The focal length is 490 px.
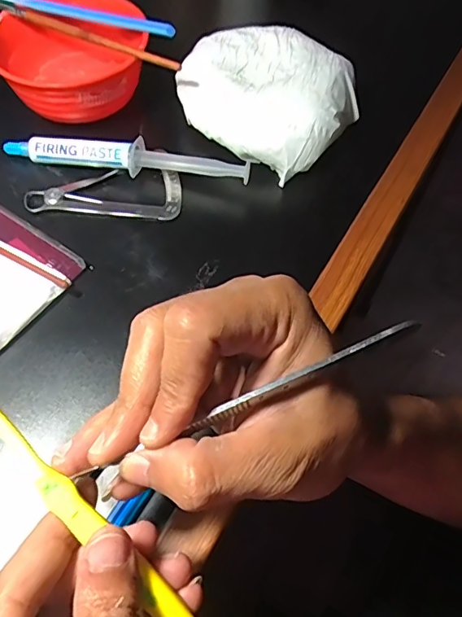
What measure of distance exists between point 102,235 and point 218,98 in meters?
0.12

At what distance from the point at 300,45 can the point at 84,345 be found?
26.1 cm

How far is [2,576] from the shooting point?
6.31 inches

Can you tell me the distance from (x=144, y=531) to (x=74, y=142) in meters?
0.25

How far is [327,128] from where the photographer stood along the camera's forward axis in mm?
329

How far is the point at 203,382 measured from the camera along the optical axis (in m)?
0.17

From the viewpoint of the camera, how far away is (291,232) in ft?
1.12

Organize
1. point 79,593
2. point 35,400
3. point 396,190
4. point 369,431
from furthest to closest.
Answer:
point 396,190 > point 35,400 > point 369,431 > point 79,593

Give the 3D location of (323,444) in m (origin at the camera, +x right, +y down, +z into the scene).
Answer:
(0.035, 0.051, 0.185)

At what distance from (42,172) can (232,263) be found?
0.497ft

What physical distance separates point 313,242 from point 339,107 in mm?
92

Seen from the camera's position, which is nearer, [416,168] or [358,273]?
[358,273]

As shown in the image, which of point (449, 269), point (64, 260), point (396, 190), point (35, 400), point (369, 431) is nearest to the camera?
point (369, 431)

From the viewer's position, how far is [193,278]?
0.30m

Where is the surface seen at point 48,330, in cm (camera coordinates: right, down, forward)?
(-10.5, 1.3, 28.4)

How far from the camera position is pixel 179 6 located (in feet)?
2.02

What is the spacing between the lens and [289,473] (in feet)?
0.57

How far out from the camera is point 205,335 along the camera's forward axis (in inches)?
6.45

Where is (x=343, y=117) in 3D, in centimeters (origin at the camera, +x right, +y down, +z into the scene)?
(7.8, -13.3, 34.3)

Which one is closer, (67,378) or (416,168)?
(67,378)

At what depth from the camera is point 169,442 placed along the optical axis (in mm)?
171

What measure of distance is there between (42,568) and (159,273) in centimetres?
17.6

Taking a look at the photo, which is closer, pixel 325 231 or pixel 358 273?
pixel 358 273
